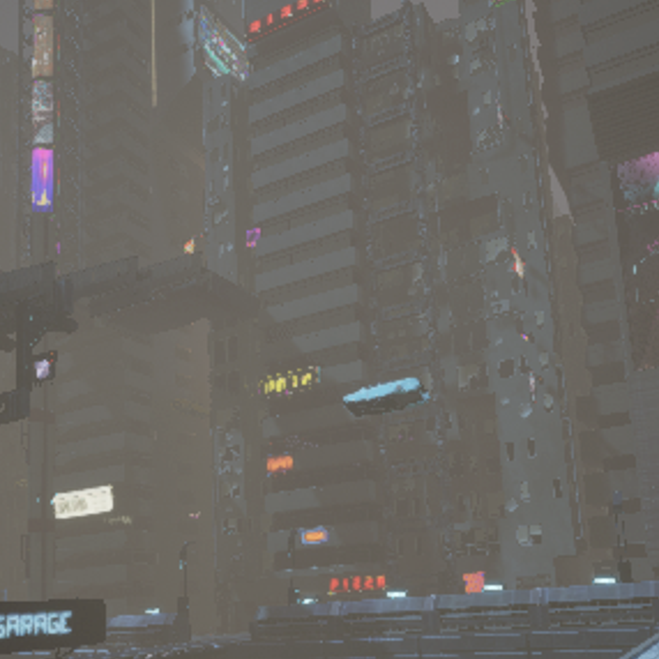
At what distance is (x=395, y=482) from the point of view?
5417cm

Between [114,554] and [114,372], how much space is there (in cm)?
1688

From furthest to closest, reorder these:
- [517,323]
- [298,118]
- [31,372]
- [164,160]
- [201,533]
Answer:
[164,160] > [201,533] > [298,118] > [517,323] > [31,372]

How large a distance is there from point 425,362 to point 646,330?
24.4 metres

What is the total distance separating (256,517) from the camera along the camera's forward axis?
5947 cm

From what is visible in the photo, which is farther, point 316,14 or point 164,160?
point 164,160

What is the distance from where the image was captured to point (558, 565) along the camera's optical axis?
47.6 metres

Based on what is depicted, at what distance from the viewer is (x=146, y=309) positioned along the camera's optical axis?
61933 millimetres

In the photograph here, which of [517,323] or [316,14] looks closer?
[517,323]

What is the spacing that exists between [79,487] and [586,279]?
47.7 m

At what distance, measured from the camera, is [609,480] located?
1884 inches

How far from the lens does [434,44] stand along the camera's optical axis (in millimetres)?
66665

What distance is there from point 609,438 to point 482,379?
9915 mm

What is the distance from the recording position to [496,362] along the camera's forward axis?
53016 mm

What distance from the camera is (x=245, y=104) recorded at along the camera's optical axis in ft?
239

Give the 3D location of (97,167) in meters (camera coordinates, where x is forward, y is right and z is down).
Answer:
(81.46, -23.02, -15.32)

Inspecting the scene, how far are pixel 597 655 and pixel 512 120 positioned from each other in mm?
39956

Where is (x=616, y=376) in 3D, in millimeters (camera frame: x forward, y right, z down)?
(50359, 20001, 3439)

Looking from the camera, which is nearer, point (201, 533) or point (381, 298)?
point (381, 298)

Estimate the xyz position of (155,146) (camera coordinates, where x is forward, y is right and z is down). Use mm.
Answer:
(83411, -17599, -17826)

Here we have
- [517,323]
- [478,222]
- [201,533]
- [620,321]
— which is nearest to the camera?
[620,321]

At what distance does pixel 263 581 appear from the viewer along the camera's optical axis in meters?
57.3

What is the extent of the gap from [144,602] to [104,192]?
41.0 m
